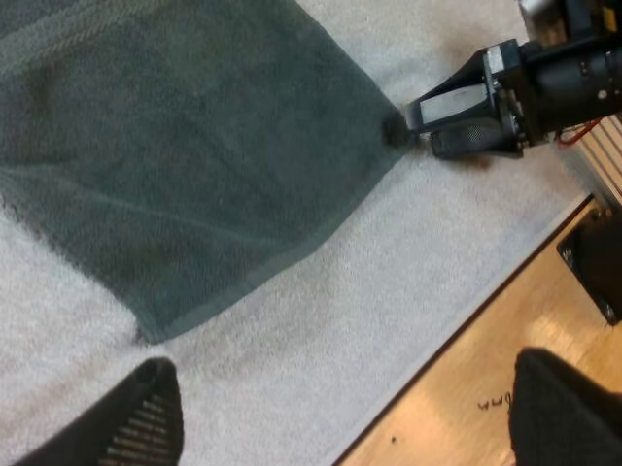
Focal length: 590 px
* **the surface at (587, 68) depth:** 40.4 cm
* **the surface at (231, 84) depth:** 44.8 cm
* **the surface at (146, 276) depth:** 38.1 cm
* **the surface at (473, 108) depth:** 43.4 cm
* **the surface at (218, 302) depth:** 39.6 cm
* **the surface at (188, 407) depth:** 36.9 cm
